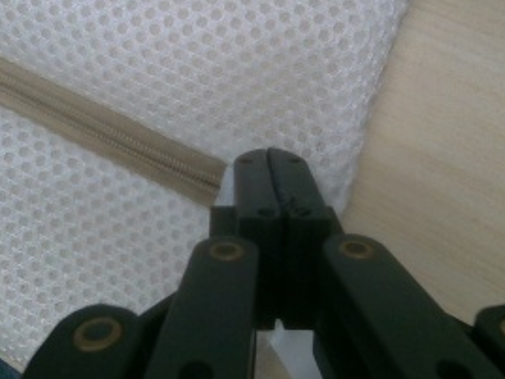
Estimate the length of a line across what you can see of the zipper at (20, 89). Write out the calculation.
Real span ≈ 1.1 cm
Edges: (11, 110), (29, 72)
Apparent span = √((29 − 11)² + (110 − 72)²) = 42 px
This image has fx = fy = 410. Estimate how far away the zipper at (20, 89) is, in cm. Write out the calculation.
Depth = focal length × real span / apparent span = 410 × 1.1 / 42 = 10.7 cm
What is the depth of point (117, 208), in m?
0.102
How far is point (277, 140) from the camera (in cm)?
9.7
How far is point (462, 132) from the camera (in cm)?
11.9
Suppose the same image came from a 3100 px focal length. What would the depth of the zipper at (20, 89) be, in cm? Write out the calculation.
Depth = focal length × real span / apparent span = 3100 × 1.1 / 42 = 81.2 cm
